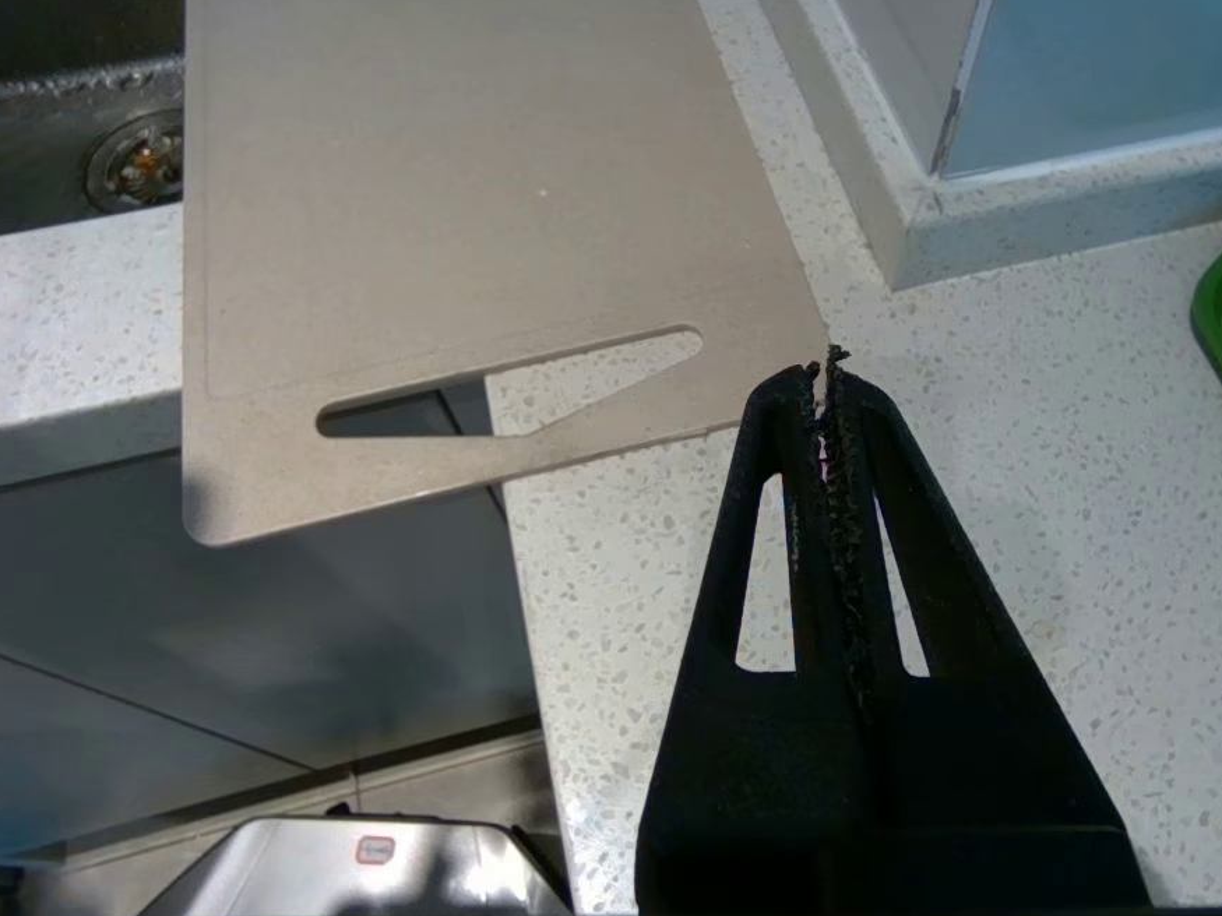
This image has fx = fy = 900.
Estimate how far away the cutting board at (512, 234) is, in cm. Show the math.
Actual size ≈ 26.2 cm
Endpoints: (185, 234), (788, 234)
Size in the image = 788 - 185 = 603 px
Depth = focal length × actual size / size in the image = 900 × 26.2 / 603 = 39.1 cm
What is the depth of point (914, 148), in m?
0.35
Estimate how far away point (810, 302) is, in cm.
37.3
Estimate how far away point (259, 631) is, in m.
0.63
